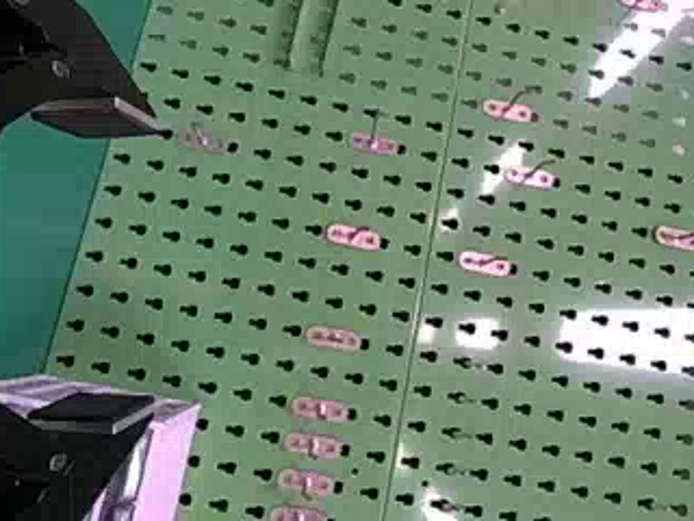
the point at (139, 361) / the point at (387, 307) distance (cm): 35.7
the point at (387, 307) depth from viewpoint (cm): 68.5
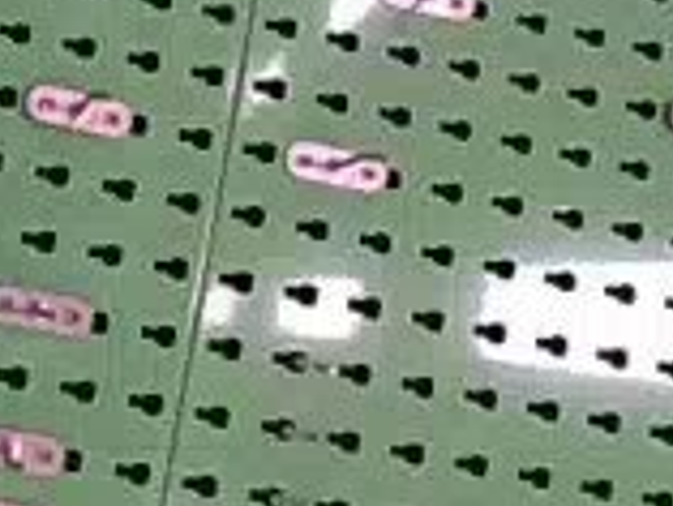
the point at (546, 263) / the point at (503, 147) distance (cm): 9.5
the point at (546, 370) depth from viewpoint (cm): 77.3
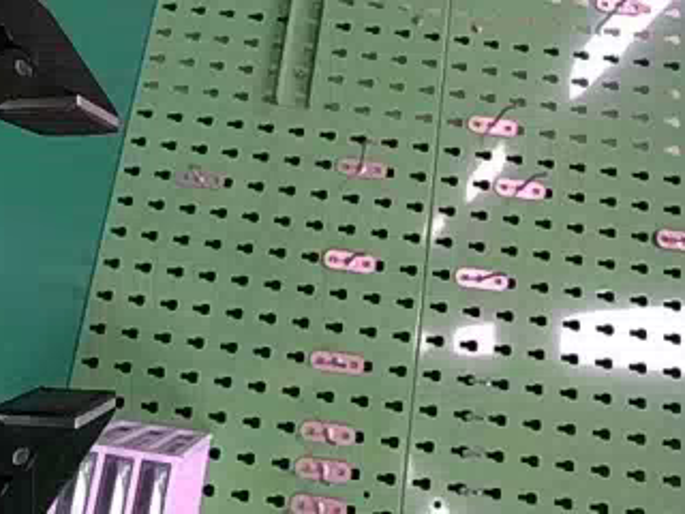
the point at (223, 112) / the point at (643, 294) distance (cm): 70.9
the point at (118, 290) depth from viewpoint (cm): 68.2
